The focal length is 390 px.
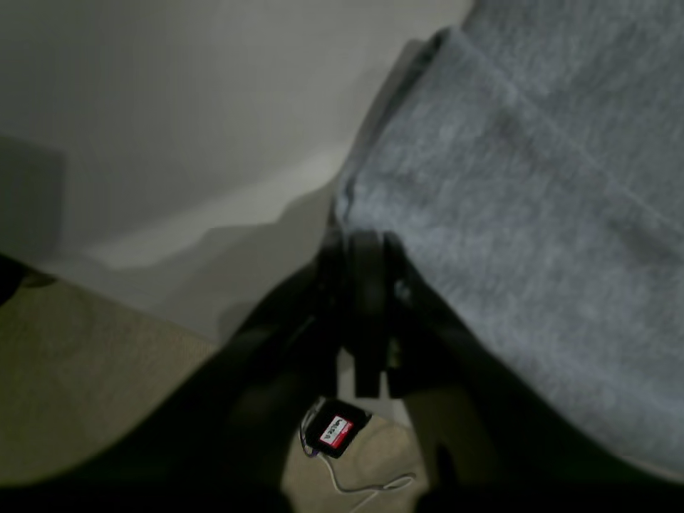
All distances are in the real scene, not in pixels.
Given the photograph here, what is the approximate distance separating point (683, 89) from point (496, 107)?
3.19 inches

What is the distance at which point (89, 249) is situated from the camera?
5.23 inches

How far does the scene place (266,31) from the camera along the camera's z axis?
125 millimetres

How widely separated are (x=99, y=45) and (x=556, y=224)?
17.0 centimetres

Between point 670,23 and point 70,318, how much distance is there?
96.9cm

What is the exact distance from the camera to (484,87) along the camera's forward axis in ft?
0.441

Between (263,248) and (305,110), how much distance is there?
0.049 m

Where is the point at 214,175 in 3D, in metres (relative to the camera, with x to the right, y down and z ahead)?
(-0.043, -0.027, 0.132)

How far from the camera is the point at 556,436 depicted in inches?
2.10

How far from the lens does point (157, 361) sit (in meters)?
0.852

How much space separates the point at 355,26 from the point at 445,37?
0.031 meters

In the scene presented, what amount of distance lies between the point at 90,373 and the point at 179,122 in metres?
0.906

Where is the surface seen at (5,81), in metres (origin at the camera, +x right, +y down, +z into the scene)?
(-0.102, -0.053, 0.120)

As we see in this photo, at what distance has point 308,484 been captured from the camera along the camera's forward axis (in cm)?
103.4

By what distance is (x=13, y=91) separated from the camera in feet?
0.396

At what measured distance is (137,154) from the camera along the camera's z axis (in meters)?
0.128

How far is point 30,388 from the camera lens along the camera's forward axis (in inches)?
32.55

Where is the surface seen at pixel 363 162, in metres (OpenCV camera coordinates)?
(0.008, -0.033, 0.136)
